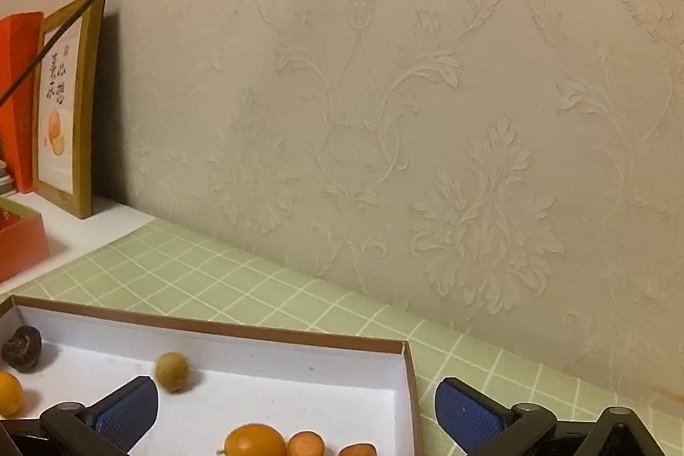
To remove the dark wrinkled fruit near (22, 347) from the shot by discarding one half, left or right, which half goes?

left

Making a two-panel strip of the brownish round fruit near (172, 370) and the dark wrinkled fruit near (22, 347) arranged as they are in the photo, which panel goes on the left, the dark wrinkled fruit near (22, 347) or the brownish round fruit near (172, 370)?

the dark wrinkled fruit

